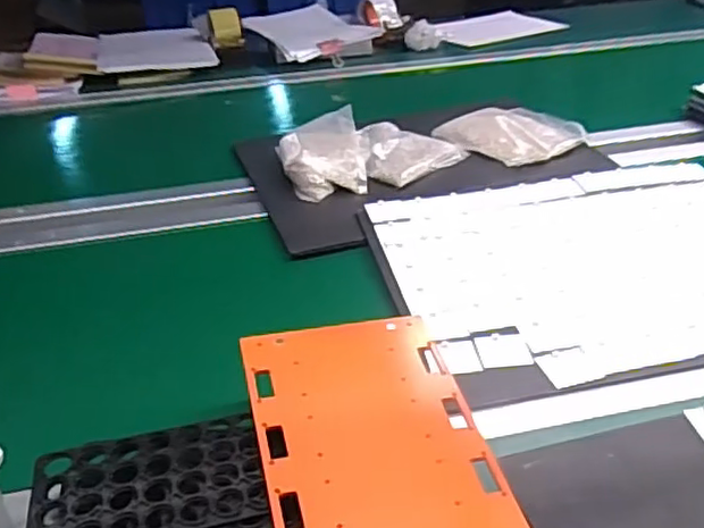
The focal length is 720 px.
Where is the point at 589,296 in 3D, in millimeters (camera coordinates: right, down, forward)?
(245, 34, 734)

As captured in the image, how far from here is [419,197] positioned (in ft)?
3.010

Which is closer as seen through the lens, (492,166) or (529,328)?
(529,328)

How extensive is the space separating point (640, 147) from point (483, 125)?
0.300 m

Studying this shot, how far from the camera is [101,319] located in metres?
0.864

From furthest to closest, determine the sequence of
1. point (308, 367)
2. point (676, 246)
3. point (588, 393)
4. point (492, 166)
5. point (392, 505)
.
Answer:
point (492, 166), point (676, 246), point (588, 393), point (308, 367), point (392, 505)

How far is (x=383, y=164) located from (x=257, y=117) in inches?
17.06

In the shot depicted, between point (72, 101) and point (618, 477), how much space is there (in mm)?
1197

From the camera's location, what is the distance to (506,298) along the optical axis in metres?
0.743

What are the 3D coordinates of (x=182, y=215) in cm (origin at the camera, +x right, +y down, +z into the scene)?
(-22.6, -6.5, 96.3)

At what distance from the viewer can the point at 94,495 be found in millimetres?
497

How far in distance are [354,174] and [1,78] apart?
31.76 inches

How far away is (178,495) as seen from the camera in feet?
1.629

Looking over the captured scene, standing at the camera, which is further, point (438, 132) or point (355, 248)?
point (438, 132)

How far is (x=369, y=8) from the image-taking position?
5.155 ft

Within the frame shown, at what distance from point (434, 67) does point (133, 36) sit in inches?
25.12

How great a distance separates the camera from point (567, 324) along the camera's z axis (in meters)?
0.699

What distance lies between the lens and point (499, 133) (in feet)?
3.388

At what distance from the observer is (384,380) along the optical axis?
1.842 feet

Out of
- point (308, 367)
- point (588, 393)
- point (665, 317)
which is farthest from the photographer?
point (665, 317)

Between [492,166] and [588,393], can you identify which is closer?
[588,393]

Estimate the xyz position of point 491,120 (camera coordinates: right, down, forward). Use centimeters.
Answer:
(20.5, -21.0, 106.3)

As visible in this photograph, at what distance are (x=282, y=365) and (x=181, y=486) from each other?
0.399 ft
